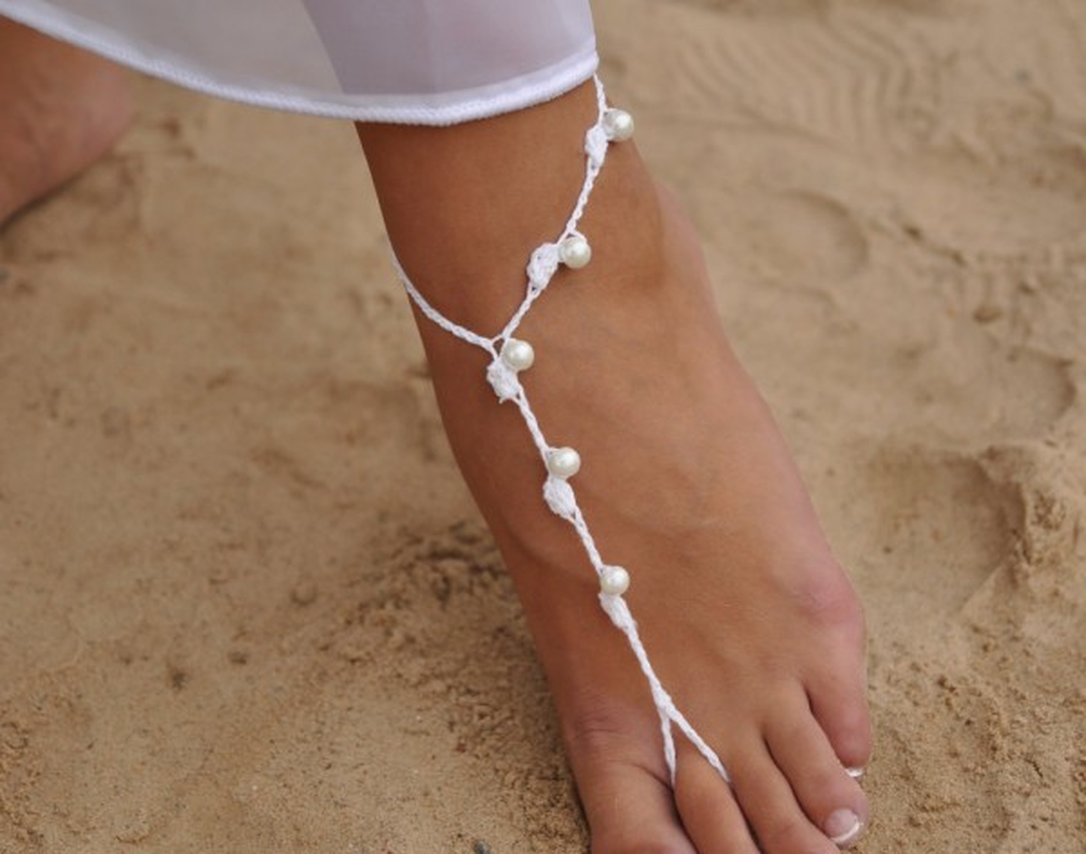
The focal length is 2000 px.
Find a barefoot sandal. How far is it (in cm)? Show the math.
Pixel: (567, 458)
Opposite edges: (600, 84), (670, 773)
Span in the image = sqrt((670 - 600)^2 + (773 - 84)^2) = 693 px
Real span: about 18.0 cm
Depth = focal length * real span / span in the image = 2000 * 18.0 / 693 = 51.9 cm
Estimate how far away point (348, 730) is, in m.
0.54
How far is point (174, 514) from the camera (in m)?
0.60
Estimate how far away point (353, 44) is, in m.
0.47
